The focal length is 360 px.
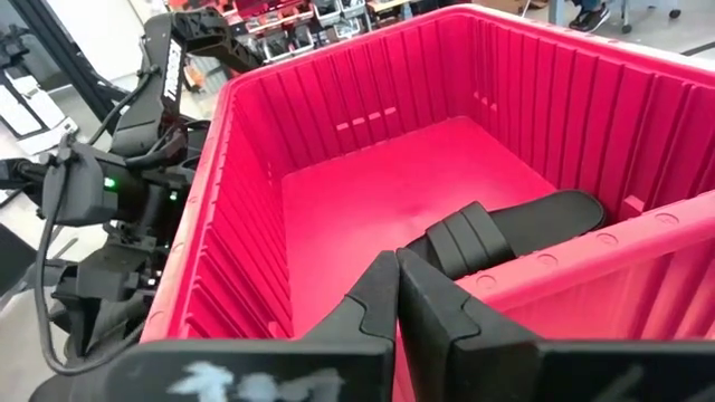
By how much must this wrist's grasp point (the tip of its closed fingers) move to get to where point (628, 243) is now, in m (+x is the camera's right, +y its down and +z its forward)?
(0.114, 0.001, 0.055)

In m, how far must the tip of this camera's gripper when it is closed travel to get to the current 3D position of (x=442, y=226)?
0.313

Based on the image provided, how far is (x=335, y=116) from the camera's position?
0.631 meters

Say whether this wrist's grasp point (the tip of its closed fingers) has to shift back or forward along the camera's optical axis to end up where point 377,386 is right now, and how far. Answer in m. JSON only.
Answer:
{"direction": "back", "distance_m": 0.074}

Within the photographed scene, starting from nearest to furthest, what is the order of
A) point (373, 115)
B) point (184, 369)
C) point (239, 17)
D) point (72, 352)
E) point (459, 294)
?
point (184, 369), point (459, 294), point (72, 352), point (373, 115), point (239, 17)

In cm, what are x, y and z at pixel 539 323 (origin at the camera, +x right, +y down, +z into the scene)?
(9.5, 6.3, 18.7)

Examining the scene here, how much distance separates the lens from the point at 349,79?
1.980ft

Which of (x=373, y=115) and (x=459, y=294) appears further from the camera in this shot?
(x=373, y=115)

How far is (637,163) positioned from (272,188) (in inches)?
18.14

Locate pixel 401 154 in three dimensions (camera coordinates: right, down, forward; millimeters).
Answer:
(74, -83, 619)

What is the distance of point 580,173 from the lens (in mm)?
403

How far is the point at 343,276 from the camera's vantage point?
44.9 cm

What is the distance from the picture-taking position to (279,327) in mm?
351

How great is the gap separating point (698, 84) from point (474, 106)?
37.1 cm

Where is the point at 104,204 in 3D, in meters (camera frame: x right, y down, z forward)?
(-0.240, 0.002, 0.336)

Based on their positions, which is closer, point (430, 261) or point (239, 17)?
point (430, 261)

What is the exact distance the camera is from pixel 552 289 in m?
0.165

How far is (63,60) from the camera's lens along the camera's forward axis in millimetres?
709

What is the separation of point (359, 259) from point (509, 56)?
328mm

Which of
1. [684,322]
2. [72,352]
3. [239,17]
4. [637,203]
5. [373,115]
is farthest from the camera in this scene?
[239,17]

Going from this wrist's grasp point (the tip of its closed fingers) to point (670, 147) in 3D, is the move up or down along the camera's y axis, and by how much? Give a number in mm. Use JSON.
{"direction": "up", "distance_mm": 63}

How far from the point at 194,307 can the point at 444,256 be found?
247mm

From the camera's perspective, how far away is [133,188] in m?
0.378

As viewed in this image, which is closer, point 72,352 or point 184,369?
point 184,369

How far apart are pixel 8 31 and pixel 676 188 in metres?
5.205

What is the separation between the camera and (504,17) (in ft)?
1.531

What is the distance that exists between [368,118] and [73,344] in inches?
21.19
